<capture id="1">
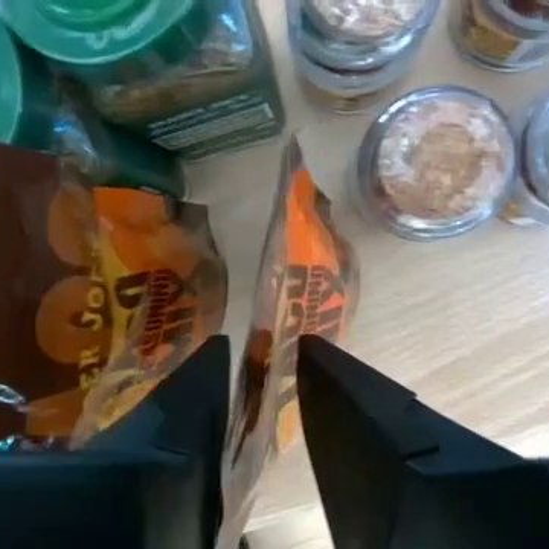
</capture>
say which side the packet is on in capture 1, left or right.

left

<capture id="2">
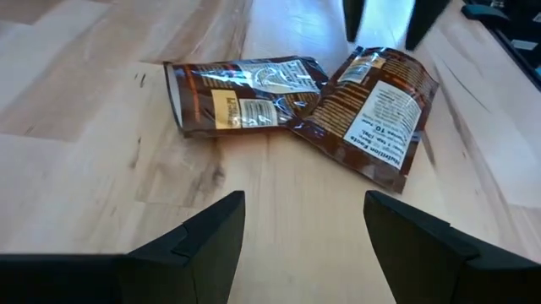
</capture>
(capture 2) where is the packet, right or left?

right

